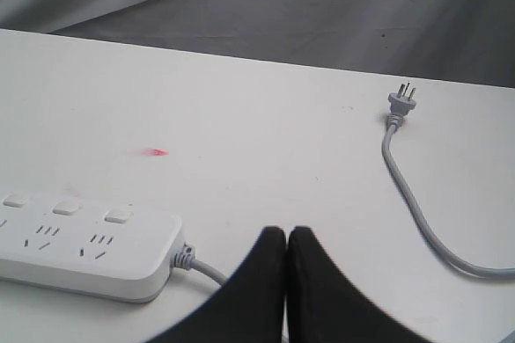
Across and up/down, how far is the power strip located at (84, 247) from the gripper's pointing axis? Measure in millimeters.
135 mm left, 88 mm down
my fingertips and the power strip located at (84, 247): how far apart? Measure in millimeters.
227 mm
